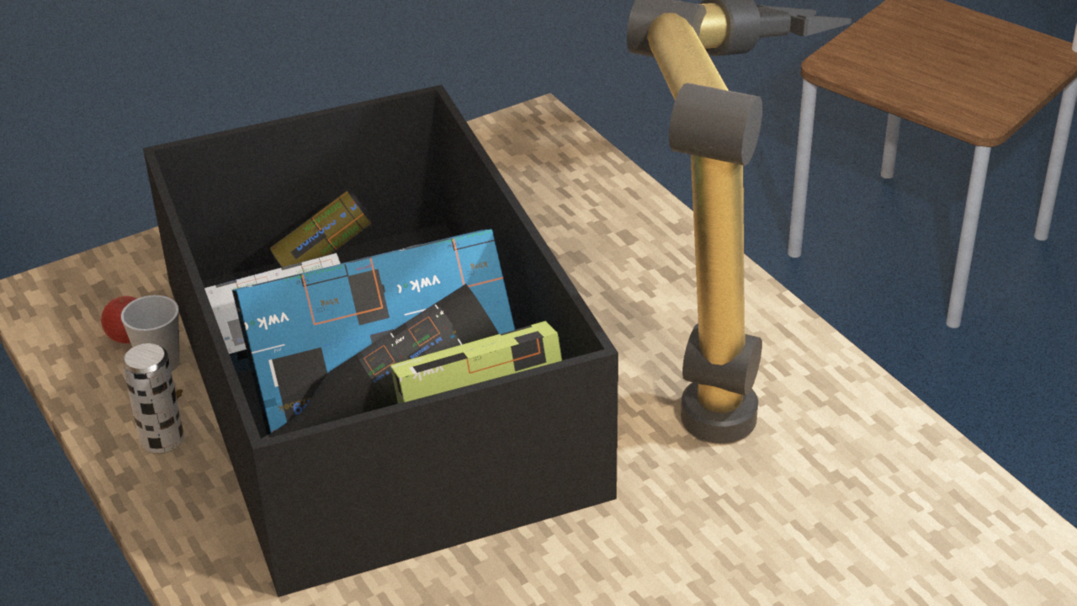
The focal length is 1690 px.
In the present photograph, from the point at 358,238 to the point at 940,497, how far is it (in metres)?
0.87

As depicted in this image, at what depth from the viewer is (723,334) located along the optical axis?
191.9 centimetres

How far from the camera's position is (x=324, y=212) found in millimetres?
2186

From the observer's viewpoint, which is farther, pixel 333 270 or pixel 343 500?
pixel 333 270

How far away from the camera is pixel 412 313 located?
2.01 meters

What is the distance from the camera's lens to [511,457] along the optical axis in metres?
1.85

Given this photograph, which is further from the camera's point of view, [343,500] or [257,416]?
[257,416]

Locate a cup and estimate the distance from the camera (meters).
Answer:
(154,324), 2.153 meters

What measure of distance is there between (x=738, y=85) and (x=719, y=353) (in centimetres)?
231.1

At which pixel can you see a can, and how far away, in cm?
(323,231), 217.8 cm

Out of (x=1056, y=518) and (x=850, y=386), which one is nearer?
(x=1056, y=518)

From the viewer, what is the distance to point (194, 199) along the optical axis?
2.21 m

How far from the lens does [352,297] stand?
1990mm

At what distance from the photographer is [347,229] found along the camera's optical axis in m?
2.18

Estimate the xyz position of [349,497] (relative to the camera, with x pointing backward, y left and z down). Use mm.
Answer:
(-1796, 200, 205)

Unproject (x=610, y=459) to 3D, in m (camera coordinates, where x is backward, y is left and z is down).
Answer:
(-1.910, -0.081, 0.177)

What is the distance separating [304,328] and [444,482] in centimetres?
27.6

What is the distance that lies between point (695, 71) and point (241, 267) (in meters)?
0.80

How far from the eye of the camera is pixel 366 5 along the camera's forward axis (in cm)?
451.9
